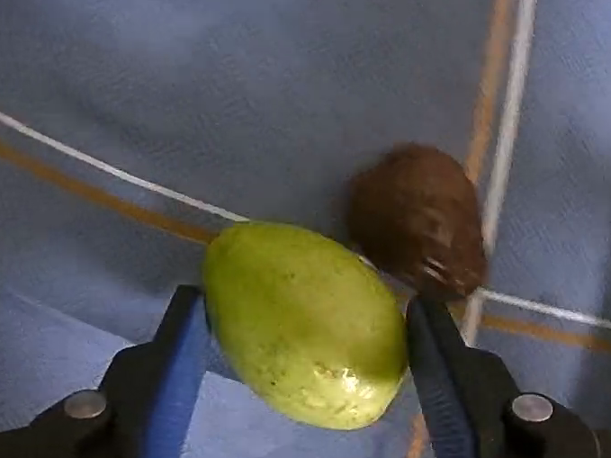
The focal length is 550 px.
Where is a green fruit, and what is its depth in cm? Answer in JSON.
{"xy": [304, 323], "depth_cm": 10.5}
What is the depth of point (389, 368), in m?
0.109
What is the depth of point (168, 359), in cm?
9.3
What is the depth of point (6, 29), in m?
0.139
